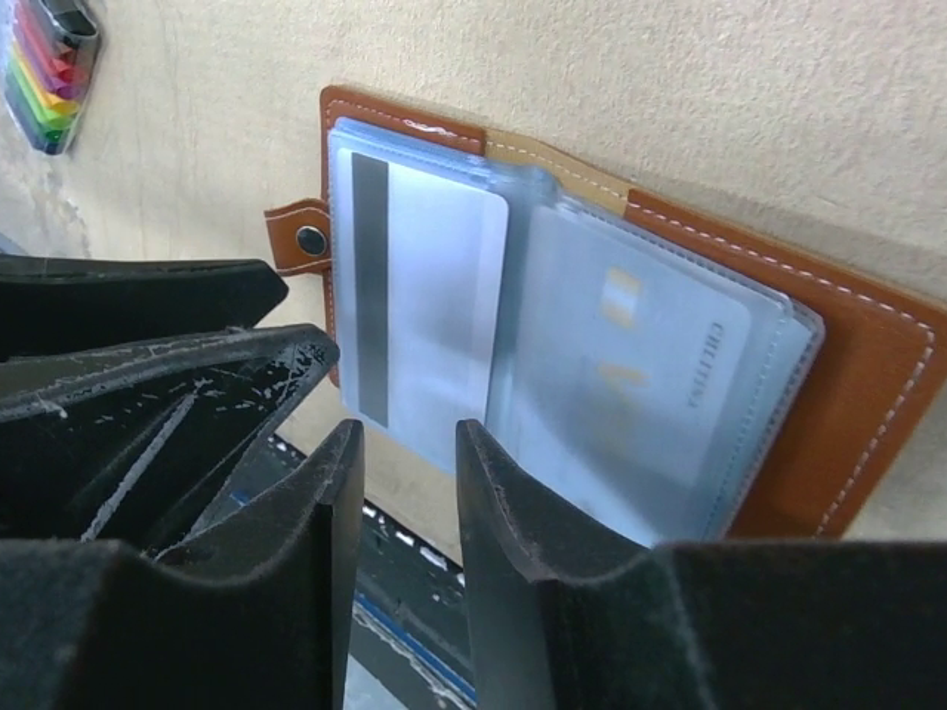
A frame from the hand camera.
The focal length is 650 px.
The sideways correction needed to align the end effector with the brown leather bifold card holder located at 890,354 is 0.08 m right.
